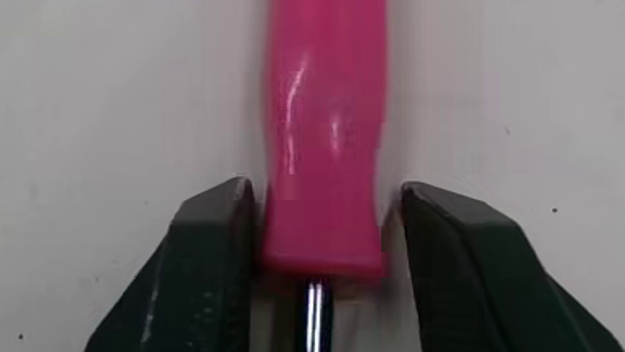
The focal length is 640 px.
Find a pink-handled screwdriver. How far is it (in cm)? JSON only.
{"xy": [327, 58], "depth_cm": 9.7}
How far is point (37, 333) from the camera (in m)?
0.09
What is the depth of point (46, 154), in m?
0.11
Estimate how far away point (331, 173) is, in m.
0.09
